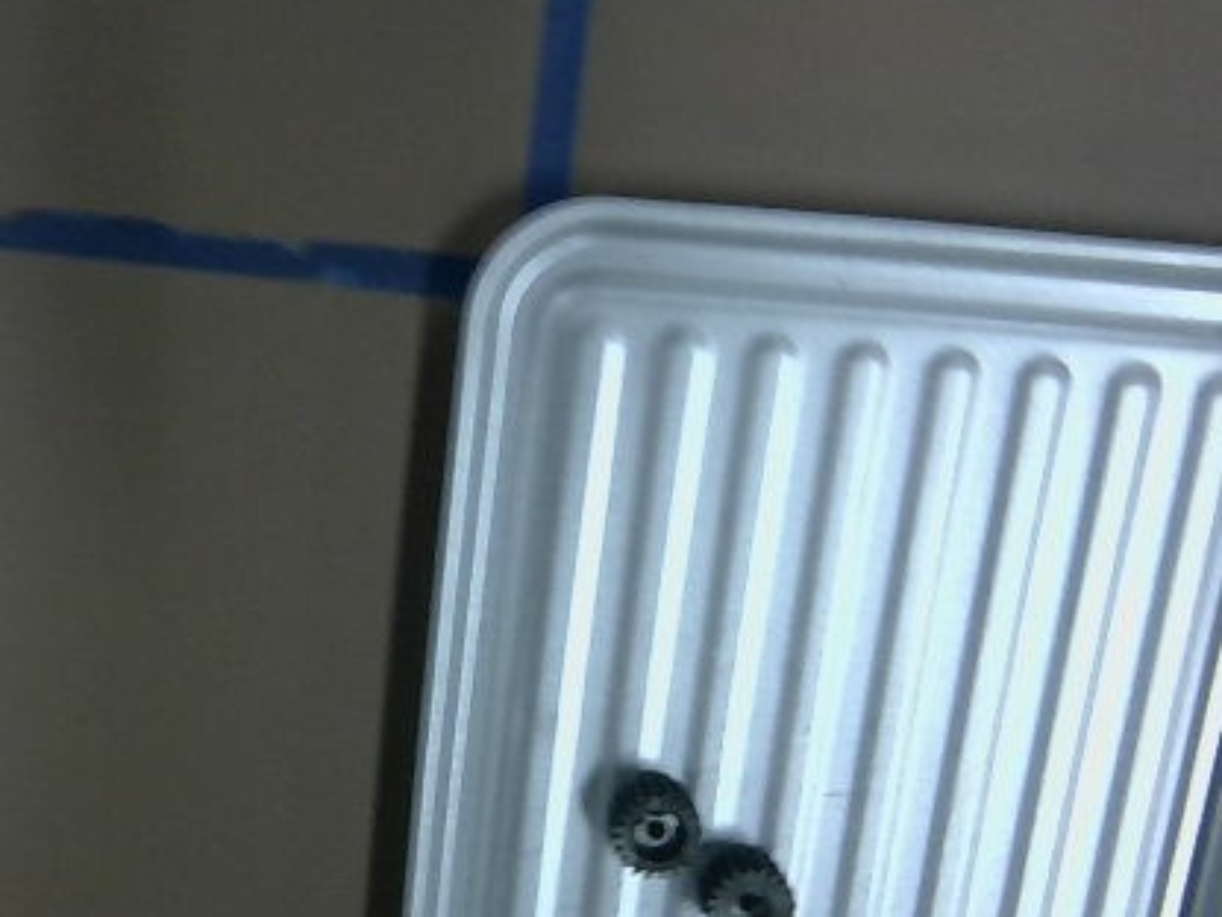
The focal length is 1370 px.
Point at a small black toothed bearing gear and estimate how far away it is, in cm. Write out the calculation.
Position in the image: (653, 830)
Edges: (655, 771), (655, 871)
Apparent span = 871 - 771 = 100 px
Physical span ≈ 2.3 cm
Distance from the camera = focal length * physical span / apparent span = 1370 * 2.3 / 100 = 31.5 cm
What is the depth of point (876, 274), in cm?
29.8
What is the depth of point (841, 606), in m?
0.314
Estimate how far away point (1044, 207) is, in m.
0.297
